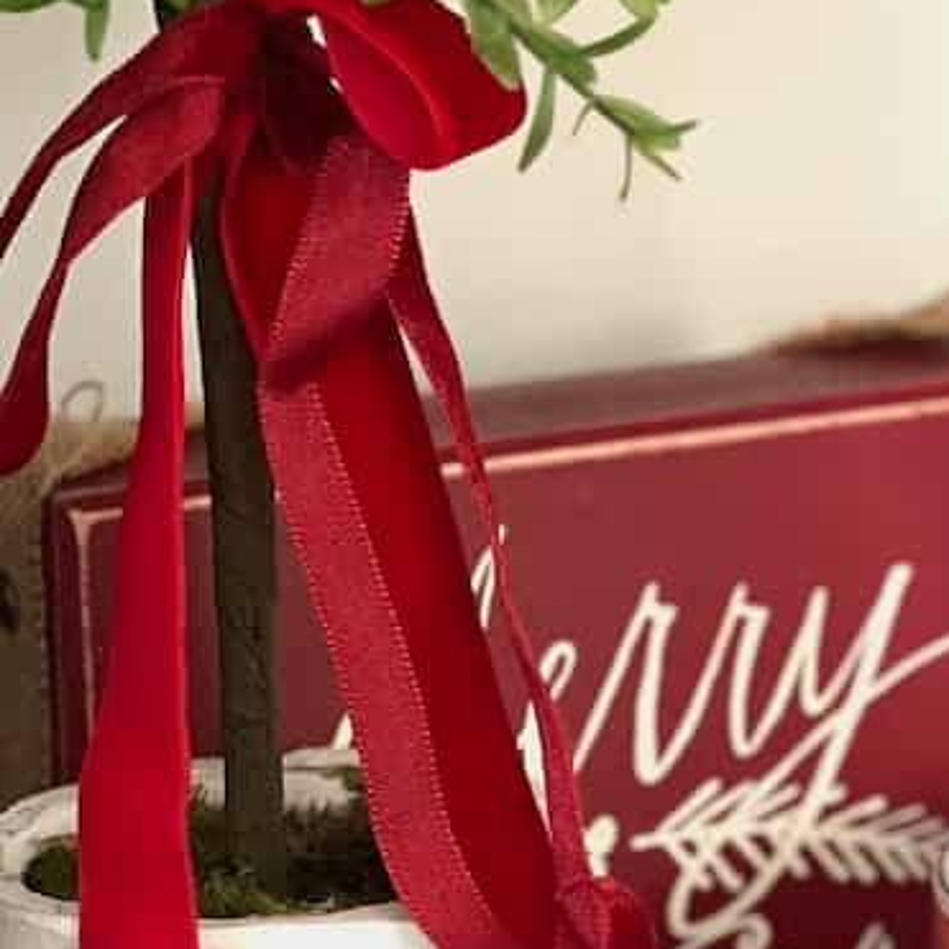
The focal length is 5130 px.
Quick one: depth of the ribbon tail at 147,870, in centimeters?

about 77.1 centimeters

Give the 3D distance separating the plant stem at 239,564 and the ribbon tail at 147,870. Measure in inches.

about 2.2 inches

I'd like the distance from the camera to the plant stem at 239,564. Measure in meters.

about 0.800 meters

